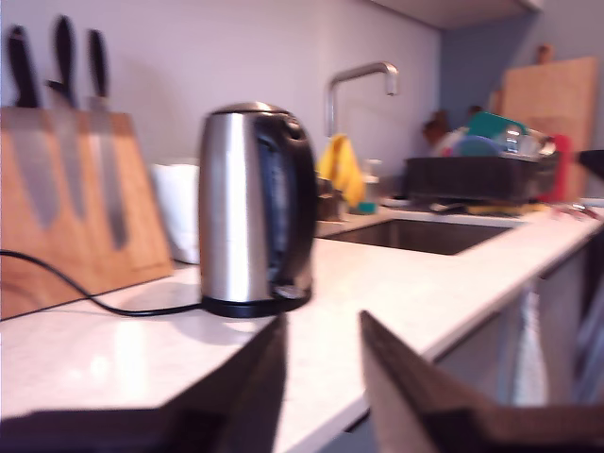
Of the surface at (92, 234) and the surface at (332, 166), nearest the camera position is the surface at (92, 234).
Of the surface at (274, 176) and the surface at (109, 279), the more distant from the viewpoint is the surface at (109, 279).
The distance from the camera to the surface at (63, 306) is 56.6cm.
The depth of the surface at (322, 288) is 60.1cm.
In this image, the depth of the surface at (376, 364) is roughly 10.5cm.
